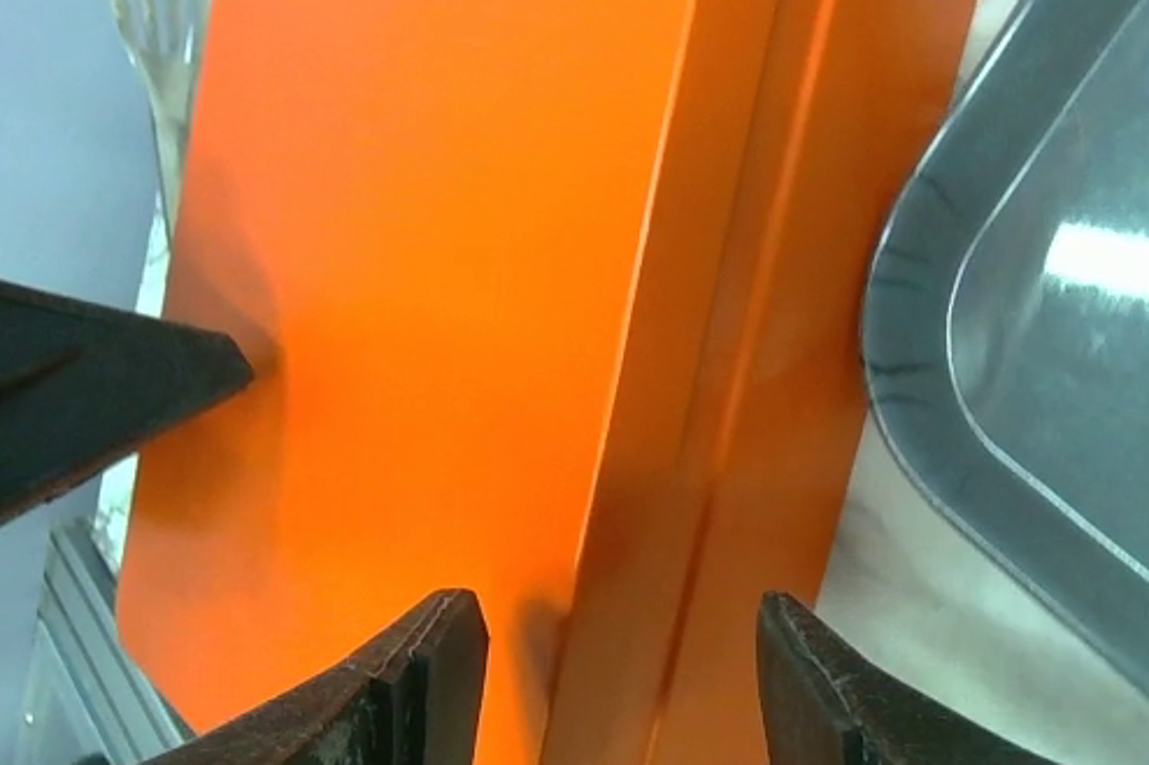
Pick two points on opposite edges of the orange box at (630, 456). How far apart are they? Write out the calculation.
True size ≈ 14.4 cm
Opposite edges: (248, 393), (842, 492)
Size in the image = √((842 − 248)² + (492 − 393)²) = 602 px
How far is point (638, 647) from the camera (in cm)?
16.5
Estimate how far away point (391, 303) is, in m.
0.185
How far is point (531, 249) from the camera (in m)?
0.157
